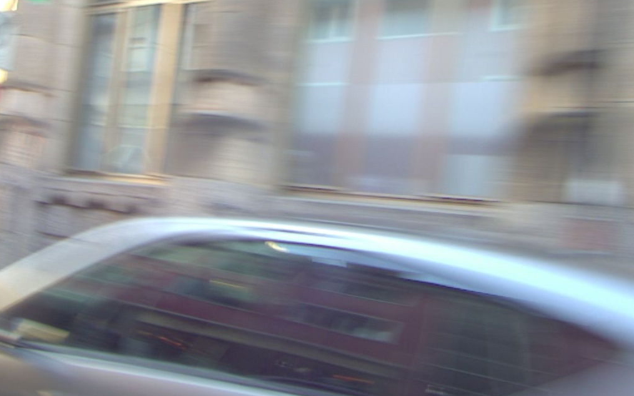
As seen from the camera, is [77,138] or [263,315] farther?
[77,138]

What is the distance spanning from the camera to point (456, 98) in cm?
615

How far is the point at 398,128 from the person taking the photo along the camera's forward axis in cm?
637

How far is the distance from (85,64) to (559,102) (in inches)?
236

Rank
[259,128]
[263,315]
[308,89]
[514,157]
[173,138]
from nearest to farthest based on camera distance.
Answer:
[263,315] < [514,157] < [259,128] < [308,89] < [173,138]

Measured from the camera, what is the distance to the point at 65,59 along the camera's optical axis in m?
8.02

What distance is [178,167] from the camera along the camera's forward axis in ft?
20.3

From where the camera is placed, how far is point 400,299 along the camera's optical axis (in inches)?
75.8

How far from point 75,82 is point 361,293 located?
7383mm

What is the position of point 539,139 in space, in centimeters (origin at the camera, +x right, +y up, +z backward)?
(161, 41, -494)

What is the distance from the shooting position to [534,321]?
176cm

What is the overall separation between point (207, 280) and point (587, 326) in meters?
2.29

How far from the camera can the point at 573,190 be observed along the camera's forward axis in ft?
15.5

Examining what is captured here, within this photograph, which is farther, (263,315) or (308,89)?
(308,89)

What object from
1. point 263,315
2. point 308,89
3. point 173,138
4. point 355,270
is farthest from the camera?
point 173,138

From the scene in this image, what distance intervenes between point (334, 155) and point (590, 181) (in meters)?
2.48

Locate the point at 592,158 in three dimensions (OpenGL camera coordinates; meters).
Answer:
(1.95, 0.27, -4.88)

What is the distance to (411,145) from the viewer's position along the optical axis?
6.22 m

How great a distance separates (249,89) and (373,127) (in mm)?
1312

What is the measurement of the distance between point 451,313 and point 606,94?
11.9 feet

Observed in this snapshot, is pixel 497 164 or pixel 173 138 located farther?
pixel 173 138

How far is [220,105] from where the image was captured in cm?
622

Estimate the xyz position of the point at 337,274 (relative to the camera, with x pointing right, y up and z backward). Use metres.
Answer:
(0.06, -0.23, -1.94)
